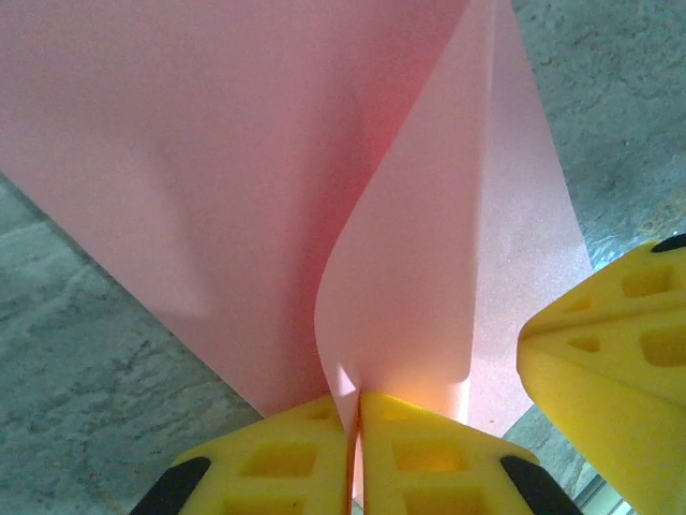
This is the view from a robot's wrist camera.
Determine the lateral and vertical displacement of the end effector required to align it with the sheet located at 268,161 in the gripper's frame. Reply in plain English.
16 millimeters to the left and 55 millimeters up in the gripper's own frame.
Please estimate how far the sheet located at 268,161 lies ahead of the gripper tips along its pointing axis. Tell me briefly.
I'd say 7 millimeters.
